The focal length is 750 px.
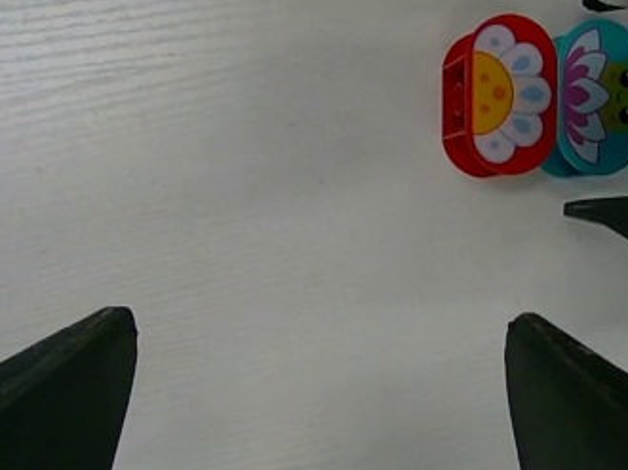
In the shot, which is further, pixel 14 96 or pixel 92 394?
pixel 14 96

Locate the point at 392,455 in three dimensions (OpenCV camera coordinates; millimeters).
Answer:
(34, 96, 320)

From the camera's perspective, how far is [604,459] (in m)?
0.09

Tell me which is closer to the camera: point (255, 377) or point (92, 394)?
point (92, 394)

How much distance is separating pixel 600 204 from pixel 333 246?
10.8 centimetres

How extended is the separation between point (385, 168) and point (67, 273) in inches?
5.39

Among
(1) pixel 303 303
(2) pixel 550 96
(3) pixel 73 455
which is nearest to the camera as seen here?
(3) pixel 73 455

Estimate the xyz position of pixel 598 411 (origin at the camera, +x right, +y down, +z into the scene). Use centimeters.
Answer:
(3.6, 2.2, 9.2)

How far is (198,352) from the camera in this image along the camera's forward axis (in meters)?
0.31

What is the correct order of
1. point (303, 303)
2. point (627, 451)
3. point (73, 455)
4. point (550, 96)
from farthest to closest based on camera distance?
point (303, 303) > point (550, 96) > point (73, 455) > point (627, 451)

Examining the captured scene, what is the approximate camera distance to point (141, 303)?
0.30 meters

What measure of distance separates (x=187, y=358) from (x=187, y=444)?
0.04 meters

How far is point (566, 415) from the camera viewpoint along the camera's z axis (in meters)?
0.10

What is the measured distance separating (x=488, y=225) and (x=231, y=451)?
0.479 feet

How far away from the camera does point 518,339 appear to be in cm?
13.6

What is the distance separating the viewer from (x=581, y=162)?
11.58 inches

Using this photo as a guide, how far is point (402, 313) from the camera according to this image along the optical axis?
1.046 ft

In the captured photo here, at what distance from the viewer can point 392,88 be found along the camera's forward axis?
0.32 metres

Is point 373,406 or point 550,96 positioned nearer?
point 550,96

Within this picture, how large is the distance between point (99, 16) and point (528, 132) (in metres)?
0.18

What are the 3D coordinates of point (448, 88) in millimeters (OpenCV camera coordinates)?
(57, -61, 311)

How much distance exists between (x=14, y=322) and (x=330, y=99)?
15.6cm

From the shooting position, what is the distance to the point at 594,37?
29.3 centimetres
